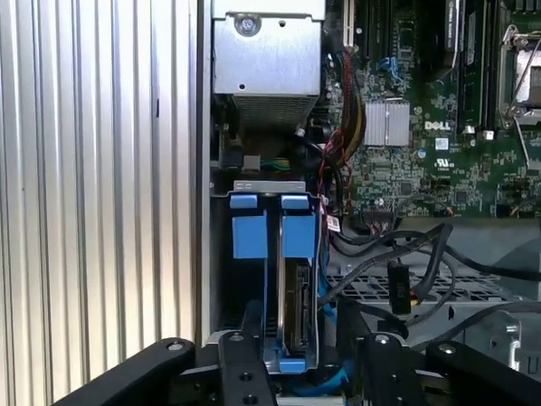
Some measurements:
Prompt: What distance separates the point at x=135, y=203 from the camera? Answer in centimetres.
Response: 37.1 centimeters

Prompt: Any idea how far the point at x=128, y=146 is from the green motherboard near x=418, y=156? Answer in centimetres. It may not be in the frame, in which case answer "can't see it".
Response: 29.4 centimeters

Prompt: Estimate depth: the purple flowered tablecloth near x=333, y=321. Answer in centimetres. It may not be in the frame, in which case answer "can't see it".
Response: can't see it

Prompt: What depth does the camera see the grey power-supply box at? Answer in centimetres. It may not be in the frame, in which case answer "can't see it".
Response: 20.8 centimeters

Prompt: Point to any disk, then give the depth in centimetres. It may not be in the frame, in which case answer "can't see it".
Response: x=296, y=297, 22.9 centimeters

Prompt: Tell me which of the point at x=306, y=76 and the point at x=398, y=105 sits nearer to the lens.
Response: the point at x=306, y=76

